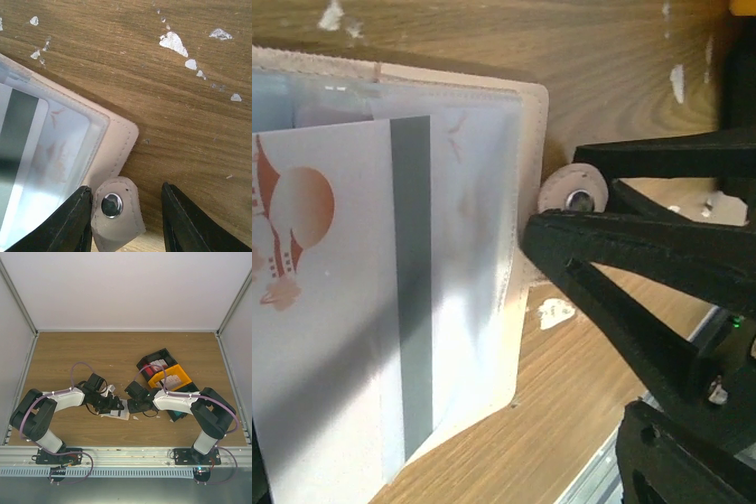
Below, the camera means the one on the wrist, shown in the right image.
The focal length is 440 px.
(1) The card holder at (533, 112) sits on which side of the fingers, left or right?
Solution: right
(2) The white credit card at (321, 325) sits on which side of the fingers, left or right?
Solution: left
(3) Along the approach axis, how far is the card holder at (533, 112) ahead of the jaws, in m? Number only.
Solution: 0.060
